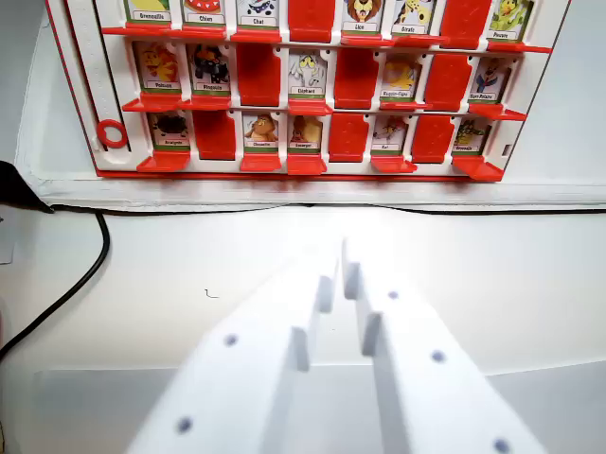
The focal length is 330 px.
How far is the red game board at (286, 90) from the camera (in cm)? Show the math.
True size: about 31.8 cm
Endpoints: (73, 90), (535, 90)
Size in the image = 535 - 73 = 462 px
Distance = focal length * true size / size in the image = 330 * 31.8 / 462 = 22.7 cm
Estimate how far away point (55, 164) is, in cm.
25.7
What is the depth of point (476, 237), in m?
0.280
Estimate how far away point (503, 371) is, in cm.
23.6
